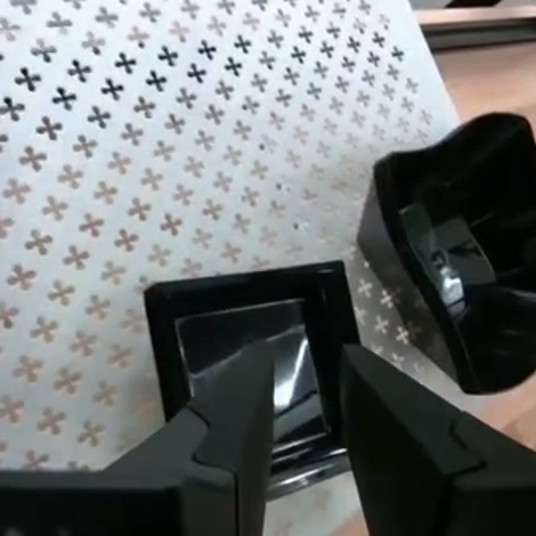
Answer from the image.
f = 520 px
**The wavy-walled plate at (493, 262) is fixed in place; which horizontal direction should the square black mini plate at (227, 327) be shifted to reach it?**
right

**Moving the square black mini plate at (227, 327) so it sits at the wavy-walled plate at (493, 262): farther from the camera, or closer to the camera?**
farther

